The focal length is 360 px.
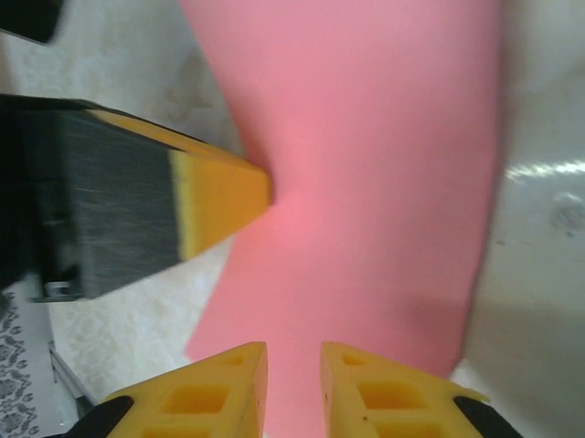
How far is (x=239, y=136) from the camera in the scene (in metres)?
0.147

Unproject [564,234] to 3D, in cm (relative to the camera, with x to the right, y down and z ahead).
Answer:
(5.6, 0.3, 7.4)

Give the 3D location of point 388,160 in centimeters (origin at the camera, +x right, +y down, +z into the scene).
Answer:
(2.7, -1.8, 10.0)

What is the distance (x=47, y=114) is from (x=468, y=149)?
0.348ft

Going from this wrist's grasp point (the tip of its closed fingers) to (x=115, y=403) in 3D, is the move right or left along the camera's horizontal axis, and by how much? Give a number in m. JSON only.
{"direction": "left", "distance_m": 0.031}

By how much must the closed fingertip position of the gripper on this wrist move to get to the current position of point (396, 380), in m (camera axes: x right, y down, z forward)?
(0.020, -0.005, -0.024)

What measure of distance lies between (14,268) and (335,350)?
0.308 feet

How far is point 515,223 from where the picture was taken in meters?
0.080

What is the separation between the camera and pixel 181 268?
0.661 ft

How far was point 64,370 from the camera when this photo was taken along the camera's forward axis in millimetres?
532

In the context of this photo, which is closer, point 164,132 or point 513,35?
point 513,35

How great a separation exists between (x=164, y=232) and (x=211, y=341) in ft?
0.344

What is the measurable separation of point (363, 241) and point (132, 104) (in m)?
0.180

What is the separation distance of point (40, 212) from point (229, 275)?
0.271 ft

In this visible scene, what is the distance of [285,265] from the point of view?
0.137 meters

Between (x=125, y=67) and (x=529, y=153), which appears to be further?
(x=125, y=67)

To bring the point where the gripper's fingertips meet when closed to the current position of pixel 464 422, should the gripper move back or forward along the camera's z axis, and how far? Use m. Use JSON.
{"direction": "back", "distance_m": 0.038}

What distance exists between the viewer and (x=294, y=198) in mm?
129

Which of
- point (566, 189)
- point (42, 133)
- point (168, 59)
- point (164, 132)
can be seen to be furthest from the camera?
point (168, 59)

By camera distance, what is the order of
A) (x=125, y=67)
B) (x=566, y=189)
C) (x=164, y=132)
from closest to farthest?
(x=566, y=189)
(x=164, y=132)
(x=125, y=67)

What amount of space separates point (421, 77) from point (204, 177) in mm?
66

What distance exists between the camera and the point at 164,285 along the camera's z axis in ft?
0.726

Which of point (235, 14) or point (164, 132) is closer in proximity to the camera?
point (164, 132)

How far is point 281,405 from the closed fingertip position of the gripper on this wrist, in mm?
73

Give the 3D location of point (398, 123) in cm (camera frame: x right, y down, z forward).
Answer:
(2.9, -2.7, 9.6)

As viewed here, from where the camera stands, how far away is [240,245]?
0.157m

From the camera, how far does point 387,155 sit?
10.0 centimetres
